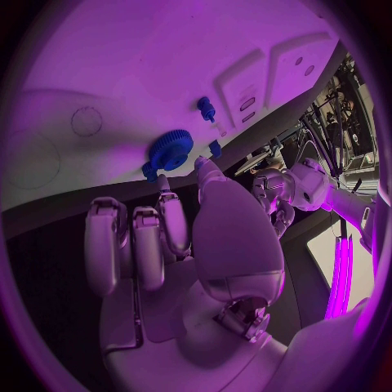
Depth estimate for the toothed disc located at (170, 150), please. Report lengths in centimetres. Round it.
about 12 centimetres
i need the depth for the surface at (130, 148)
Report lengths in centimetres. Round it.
about 10 centimetres
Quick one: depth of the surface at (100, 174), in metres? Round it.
about 0.10 metres
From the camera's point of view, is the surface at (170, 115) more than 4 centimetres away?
yes
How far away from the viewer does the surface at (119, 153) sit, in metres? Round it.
about 0.10 metres
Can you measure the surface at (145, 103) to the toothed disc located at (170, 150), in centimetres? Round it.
about 6 centimetres
